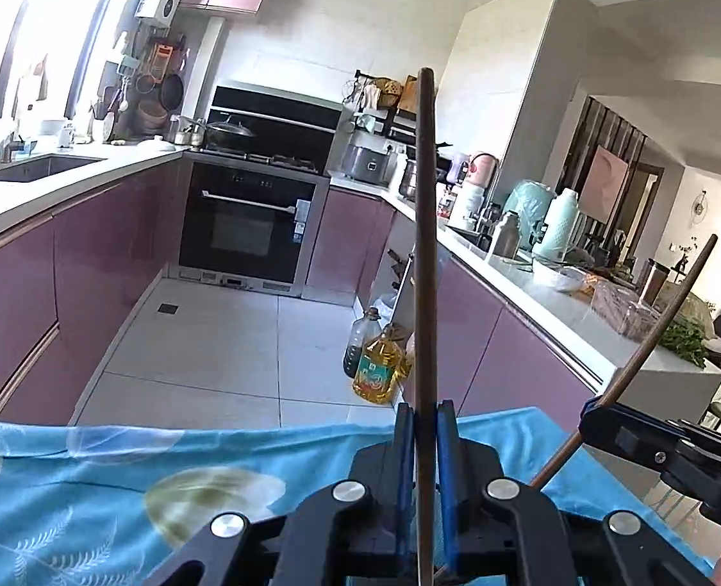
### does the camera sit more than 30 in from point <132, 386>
yes

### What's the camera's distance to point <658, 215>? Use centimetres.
374.7 cm, roughly.

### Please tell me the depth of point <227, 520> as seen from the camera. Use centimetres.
7.3 cm.

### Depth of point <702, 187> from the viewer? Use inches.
It's roughly 132.9 in from the lens.

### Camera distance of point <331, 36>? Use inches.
Point <331, 36> sits about 95.5 in away.

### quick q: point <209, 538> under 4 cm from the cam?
no

